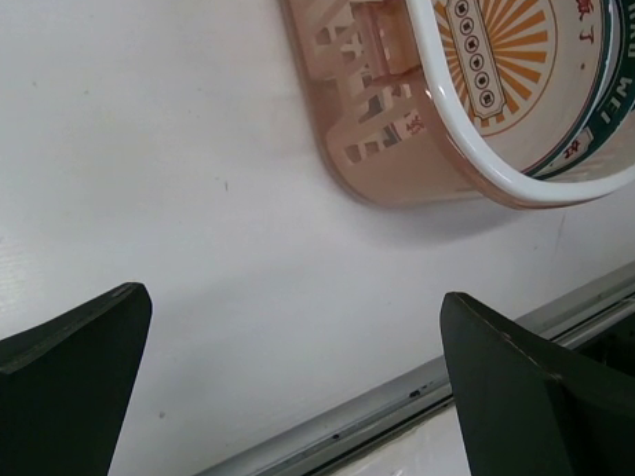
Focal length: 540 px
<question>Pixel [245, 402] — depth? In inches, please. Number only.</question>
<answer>15.0</answer>
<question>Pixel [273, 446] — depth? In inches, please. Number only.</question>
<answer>15.3</answer>
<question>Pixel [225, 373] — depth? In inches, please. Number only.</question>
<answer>14.8</answer>
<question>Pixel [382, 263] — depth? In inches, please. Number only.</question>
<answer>18.1</answer>
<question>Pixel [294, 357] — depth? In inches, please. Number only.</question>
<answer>15.9</answer>
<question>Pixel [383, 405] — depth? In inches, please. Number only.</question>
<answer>17.5</answer>
